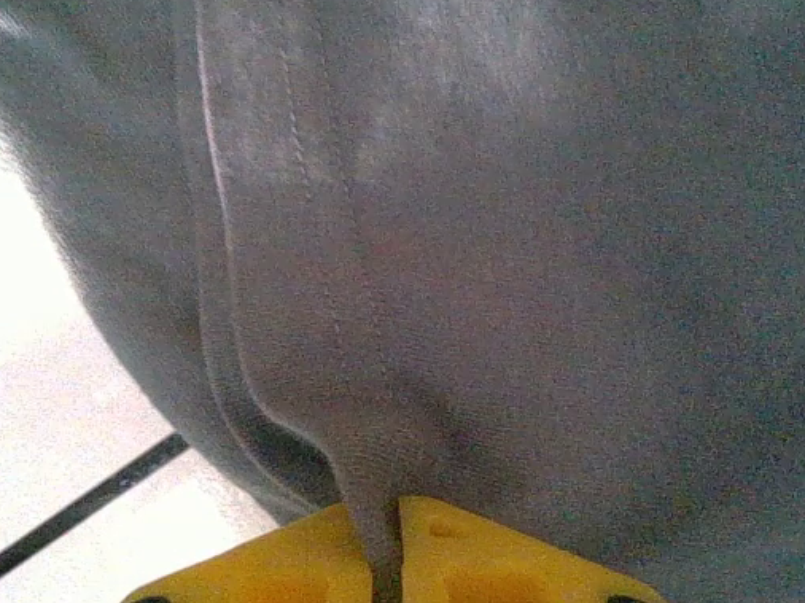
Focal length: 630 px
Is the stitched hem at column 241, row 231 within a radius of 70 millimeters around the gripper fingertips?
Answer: Yes
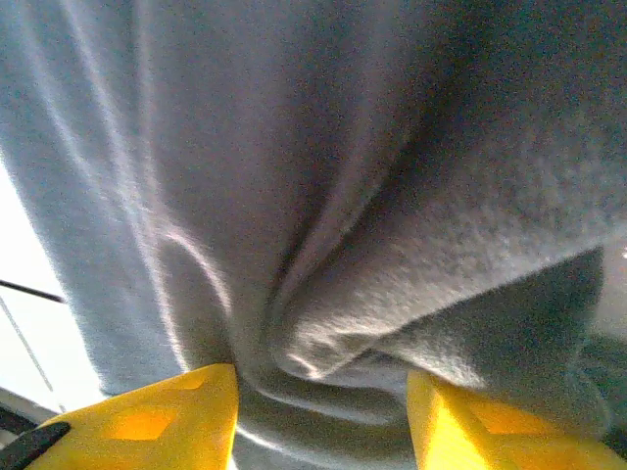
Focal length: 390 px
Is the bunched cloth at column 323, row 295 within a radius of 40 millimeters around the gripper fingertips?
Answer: Yes
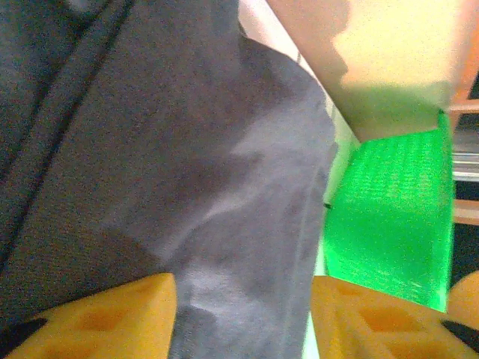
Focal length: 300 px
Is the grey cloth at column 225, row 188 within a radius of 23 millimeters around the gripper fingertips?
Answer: No
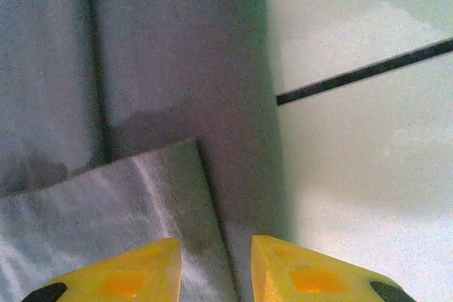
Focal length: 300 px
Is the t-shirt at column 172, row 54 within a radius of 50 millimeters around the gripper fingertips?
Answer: No
